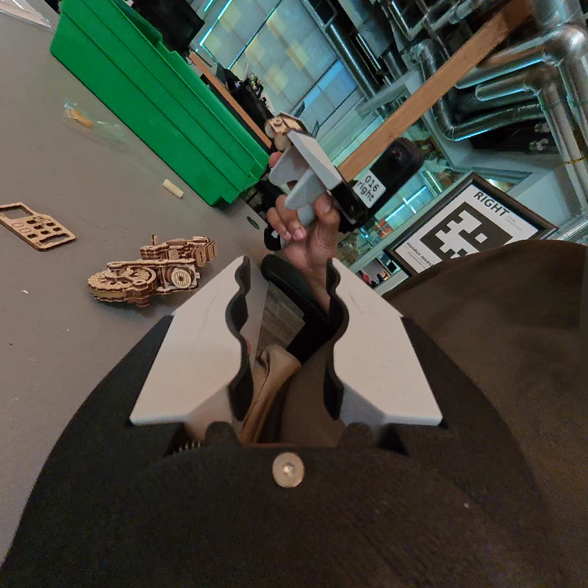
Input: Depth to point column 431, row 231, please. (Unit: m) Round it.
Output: 0.76 m
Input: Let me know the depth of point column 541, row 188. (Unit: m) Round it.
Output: 2.47 m
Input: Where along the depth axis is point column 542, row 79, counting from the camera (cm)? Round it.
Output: 192 cm
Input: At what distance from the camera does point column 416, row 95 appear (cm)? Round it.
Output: 233 cm
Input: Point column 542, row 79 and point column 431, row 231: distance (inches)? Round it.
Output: 90 in
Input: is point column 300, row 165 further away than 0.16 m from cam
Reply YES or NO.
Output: YES
